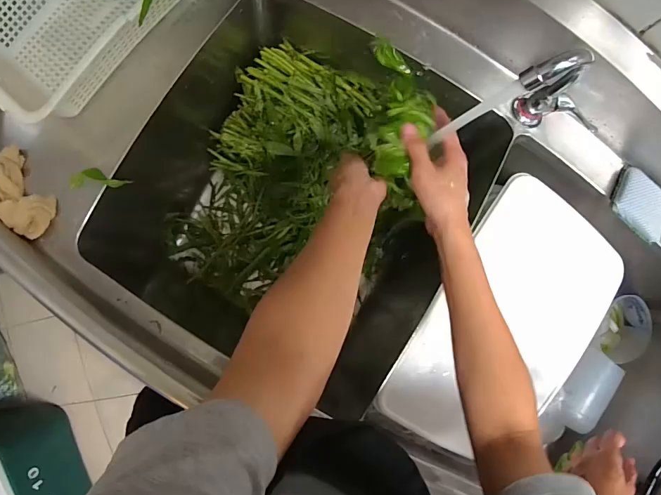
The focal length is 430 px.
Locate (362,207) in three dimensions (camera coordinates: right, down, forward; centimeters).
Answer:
(3.3, -4.0, 43.2)

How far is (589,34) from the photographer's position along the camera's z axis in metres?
0.38

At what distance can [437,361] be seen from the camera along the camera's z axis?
20.57 inches

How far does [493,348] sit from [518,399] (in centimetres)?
5.3

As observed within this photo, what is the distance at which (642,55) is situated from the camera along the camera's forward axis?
365mm

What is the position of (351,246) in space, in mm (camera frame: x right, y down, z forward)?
(19, -1, 398)

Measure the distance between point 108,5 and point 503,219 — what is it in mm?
624

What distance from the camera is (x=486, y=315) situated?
1.214ft

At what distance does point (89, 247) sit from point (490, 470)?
85.4cm

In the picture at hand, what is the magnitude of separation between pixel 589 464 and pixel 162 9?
746mm

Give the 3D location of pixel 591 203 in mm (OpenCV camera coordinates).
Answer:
(456, -75, 653)

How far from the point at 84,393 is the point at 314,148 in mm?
1183

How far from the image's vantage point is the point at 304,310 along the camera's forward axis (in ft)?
1.02

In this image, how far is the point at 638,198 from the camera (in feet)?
1.62

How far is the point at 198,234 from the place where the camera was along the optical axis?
0.83 meters

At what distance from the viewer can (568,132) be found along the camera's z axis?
54.4 centimetres

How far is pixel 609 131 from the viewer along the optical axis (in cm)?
49.5
